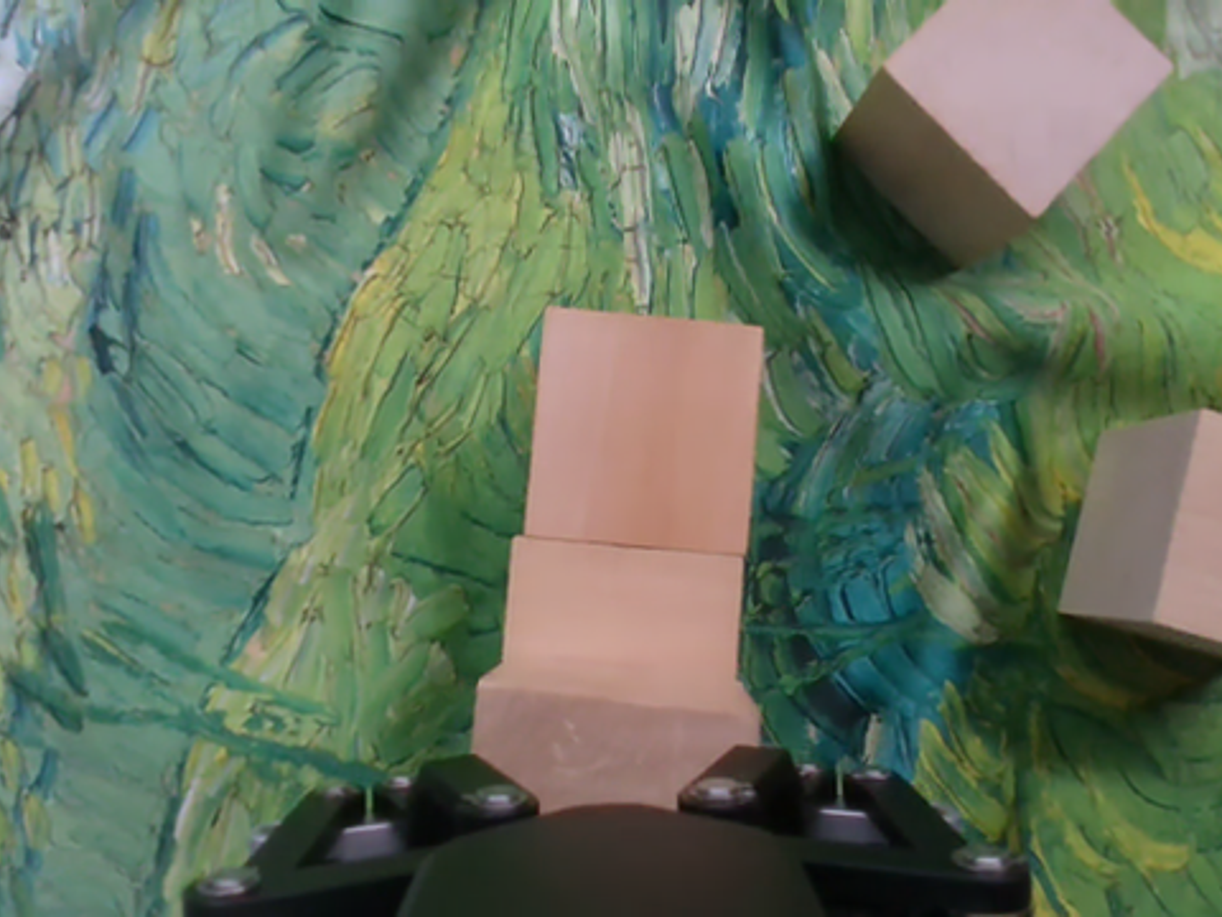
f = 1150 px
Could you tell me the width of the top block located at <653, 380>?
Just about 6 centimeters.

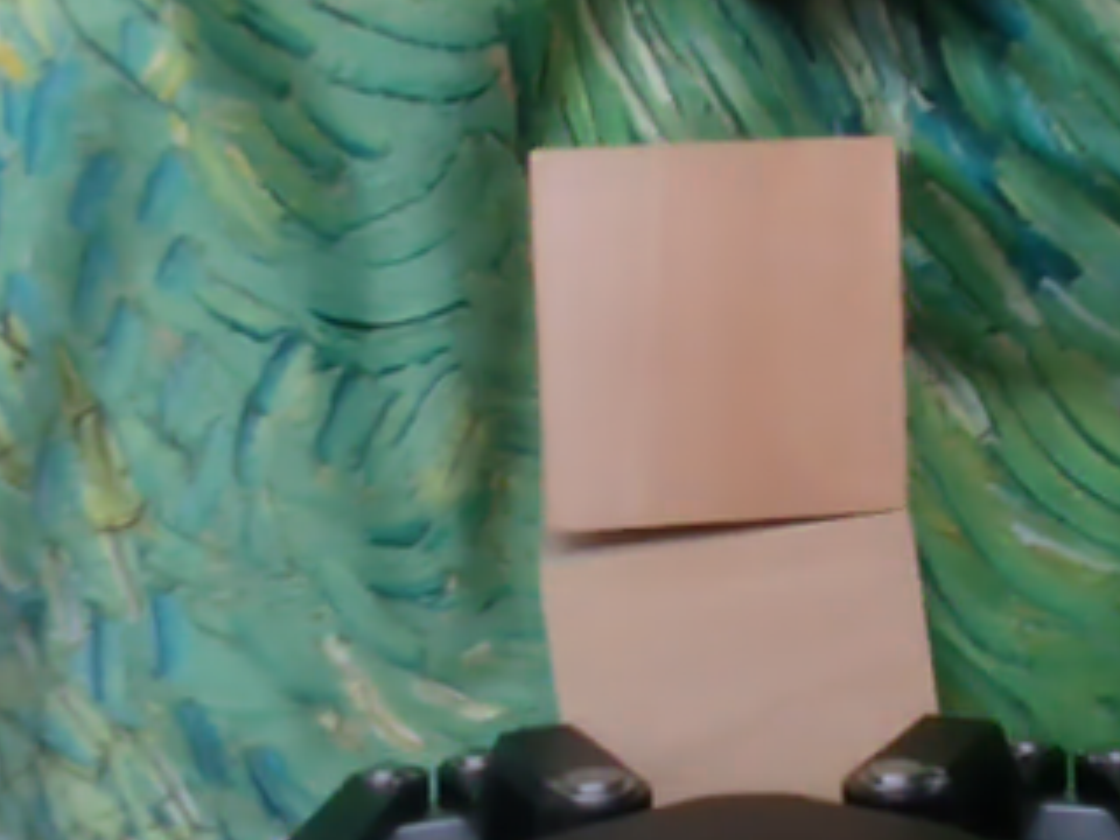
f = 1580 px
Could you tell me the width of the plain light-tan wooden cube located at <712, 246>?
Just about 6 centimeters.

